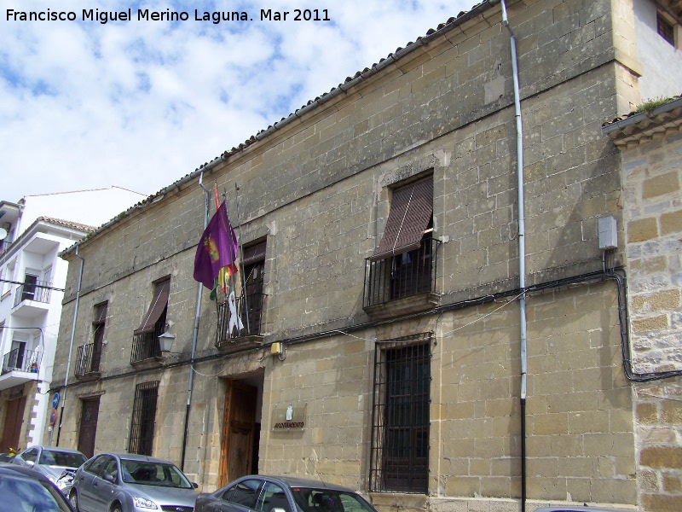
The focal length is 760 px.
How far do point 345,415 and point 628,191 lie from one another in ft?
17.7

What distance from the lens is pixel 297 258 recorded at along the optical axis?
1356cm

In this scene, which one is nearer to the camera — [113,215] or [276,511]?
[276,511]

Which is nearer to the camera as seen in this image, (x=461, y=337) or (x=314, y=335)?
(x=461, y=337)

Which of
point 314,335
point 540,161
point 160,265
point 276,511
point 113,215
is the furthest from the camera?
point 113,215

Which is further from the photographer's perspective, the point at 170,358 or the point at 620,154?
the point at 170,358

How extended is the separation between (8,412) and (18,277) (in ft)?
16.4

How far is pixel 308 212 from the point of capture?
13.6 m

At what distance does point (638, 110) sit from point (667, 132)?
1.30ft

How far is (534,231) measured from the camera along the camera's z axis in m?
9.58

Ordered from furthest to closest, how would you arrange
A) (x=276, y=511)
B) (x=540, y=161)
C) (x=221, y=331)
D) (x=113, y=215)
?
(x=113, y=215) > (x=221, y=331) > (x=540, y=161) > (x=276, y=511)

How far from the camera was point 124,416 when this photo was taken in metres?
17.6

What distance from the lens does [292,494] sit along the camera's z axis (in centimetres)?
803

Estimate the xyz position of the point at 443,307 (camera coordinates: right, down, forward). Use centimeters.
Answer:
(141, 71, 1049)

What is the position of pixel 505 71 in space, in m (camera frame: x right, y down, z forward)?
(2.30, -2.59, 10.68)

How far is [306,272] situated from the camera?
13219 millimetres

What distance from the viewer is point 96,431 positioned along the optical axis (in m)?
18.8

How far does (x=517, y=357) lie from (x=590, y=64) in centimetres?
377

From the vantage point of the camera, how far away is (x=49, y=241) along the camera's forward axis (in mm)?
27922

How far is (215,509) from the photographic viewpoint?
8.78 m

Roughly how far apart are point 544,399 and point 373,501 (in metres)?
3.15

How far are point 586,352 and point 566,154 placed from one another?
8.22 ft

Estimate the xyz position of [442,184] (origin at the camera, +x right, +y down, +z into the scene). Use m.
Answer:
(1.48, -1.04, 11.14)
